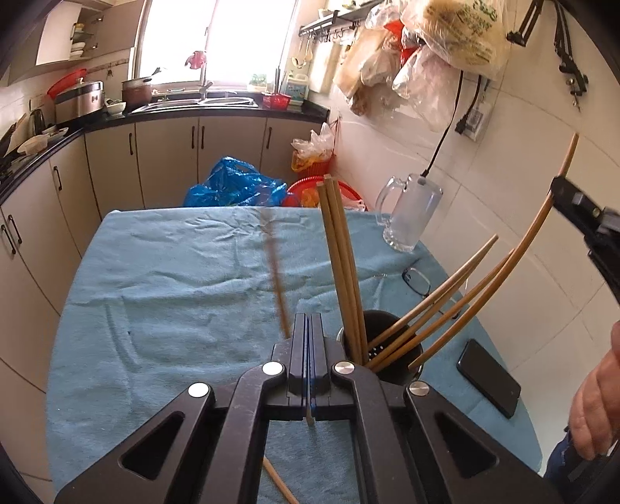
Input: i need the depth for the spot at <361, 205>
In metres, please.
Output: 0.865 m or so.
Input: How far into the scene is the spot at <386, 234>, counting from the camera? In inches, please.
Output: Estimated at 19.5 in.
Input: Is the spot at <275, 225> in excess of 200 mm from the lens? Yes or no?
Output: Yes
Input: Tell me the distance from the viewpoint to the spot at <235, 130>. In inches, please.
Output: About 43.1 in from the camera.
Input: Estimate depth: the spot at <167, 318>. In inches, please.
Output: Roughly 10.0 in.
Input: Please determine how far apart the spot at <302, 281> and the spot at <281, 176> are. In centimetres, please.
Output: The distance is about 116.0 cm.
